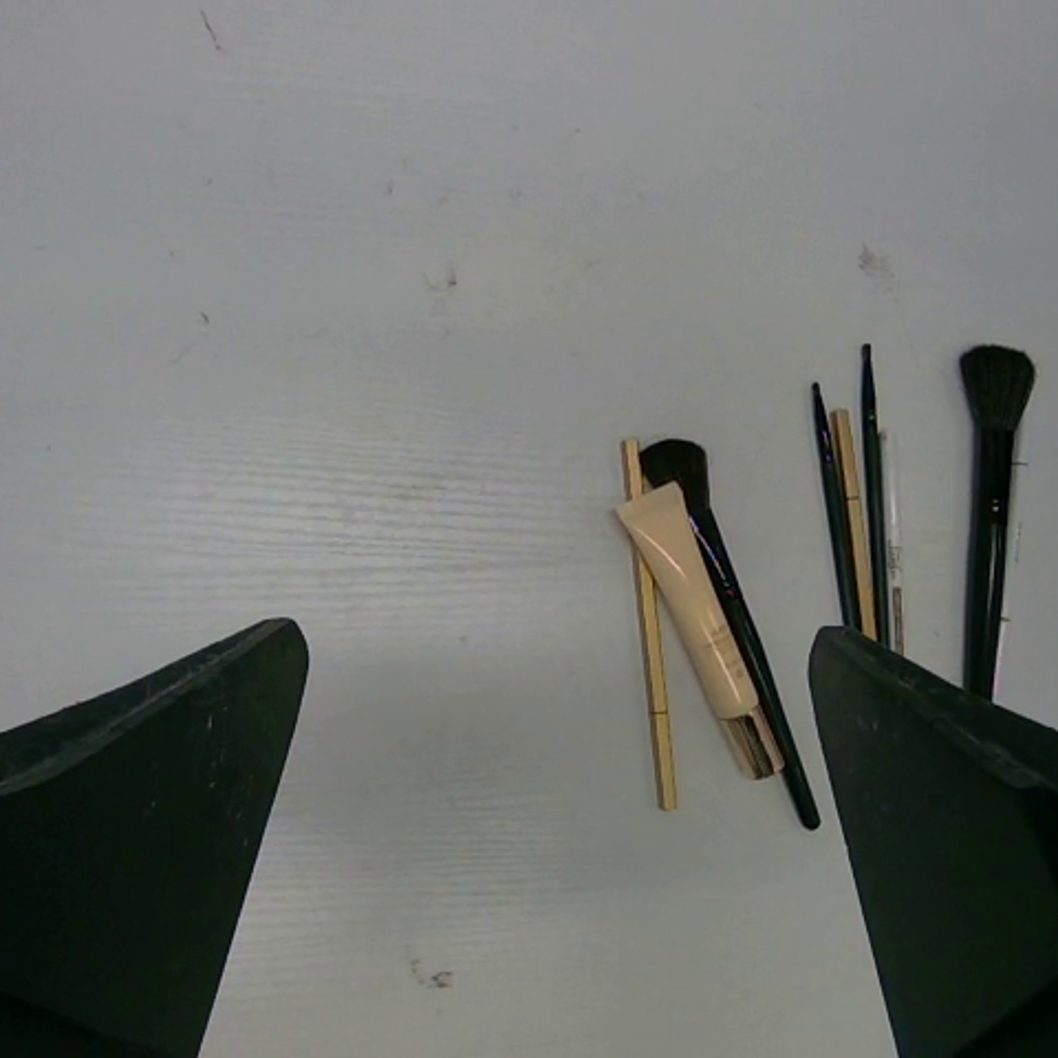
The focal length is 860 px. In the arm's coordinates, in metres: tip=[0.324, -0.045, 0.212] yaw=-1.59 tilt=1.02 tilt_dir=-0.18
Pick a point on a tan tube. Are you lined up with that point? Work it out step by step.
Tan tube: at (657, 523)
Going straight down, the gripper lands at: (451, 645)
Error right in the image ≈ 0.079 m
Error up in the image ≈ 0.050 m
Image right, in the arm's axes = (cos(yaw), sin(yaw)) = (cos(-1.59), sin(-1.59)) = (-0.019, -1.000)
Image up, in the arm's axes = (-sin(yaw), cos(yaw)) = (1.000, -0.019)
Move = error right · image right + error up · image up = 0.079 · (-0.019, -1.000) + 0.050 · (1.000, -0.019) = (0.048, -0.080) m
Goal = tip + move = (0.324, -0.045) + (0.048, -0.080) = (0.372, -0.125) m
Distance to move = √(0.048² + (-0.080)²) = 0.093 m
Lined up (within 0.02 m)? 0.093 ≥ 0.02, so no
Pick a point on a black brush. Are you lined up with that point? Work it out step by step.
Black brush: at (997, 373)
Going straight down, the gripper lands at: (451, 645)
Error right in the image ≈ 0.246 m
Error up in the image ≈ 0.127 m
Image right, in the arm's axes = (cos(yaw), sin(yaw)) = (cos(-1.59), sin(-1.59)) = (-0.019, -1.000)
Image up, in the arm's axes = (-sin(yaw), cos(yaw)) = (1.000, -0.019)
Move = error right · image right + error up · image up = 0.246 · (-0.019, -1.000) + 0.127 · (1.000, -0.019) = (0.122, -0.248) m
Goal = tip + move = (0.324, -0.045) + (0.122, -0.248) = (0.446, -0.293) m
Distance to move = √(0.122² + (-0.248)²) = 0.276 m
Lined up (within 0.02 m)? 0.276 ≥ 0.02, so no
